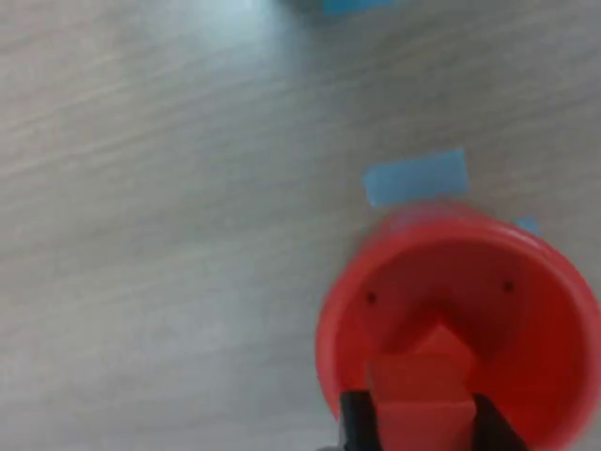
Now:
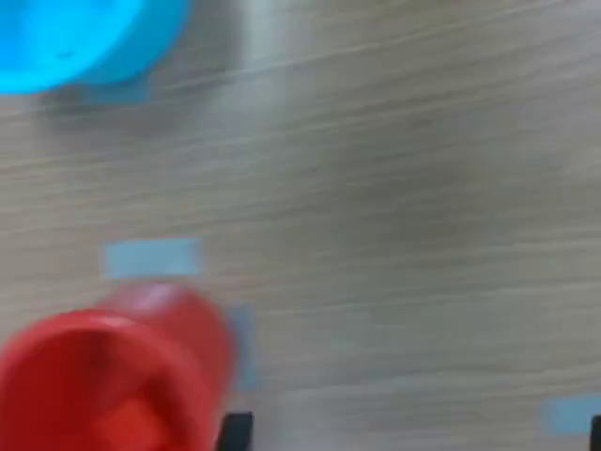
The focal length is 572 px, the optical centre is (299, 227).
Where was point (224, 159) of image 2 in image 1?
[495, 54]
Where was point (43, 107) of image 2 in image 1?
[287, 27]
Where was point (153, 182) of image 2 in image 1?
[412, 94]
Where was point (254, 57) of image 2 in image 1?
out of view
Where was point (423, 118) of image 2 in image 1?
out of view
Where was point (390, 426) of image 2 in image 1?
out of view
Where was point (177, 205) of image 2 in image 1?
[440, 115]
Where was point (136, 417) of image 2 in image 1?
[434, 346]
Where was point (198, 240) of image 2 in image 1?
[465, 152]
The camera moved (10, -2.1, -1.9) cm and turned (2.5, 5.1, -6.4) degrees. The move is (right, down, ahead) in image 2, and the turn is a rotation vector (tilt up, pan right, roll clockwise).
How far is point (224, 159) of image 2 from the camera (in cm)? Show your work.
Match in image 1: (495, 54)
Lens distortion: small
Corrected for the turn = (495, 54) rotated by (-2.5, -5.1, 6.4) degrees = (454, 104)
Disparity in x = 454 - 224 = 230 px
Pixels from centre = 454 - 299 = 155 px
Depth = (focal length * move right - pixels from centre * move ahead) / disparity = (572 * 10 - 155 * (-1.9)) / 230 = (5720 - (-294.5)) / 230 = 6014.5 / 230 = 26.1 cm
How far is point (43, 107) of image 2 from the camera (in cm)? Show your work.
Match in image 1: (287, 27)
Lens distortion: small
Corrected for the turn = (287, 27) rotated by (-2.5, -5.1, 6.4) degrees = (257, 51)
Disparity in x = 257 - 43 = 214 px
Pixels from centre = 257 - 299 = -42 px
Depth = (focal length * move right - pixels from centre * move ahead) / disparity = (572 * 10 - (-42) * (-1.9)) / 214 = (5720 - 79.8) / 214 = 5640.2 / 214 = 26.4 cm
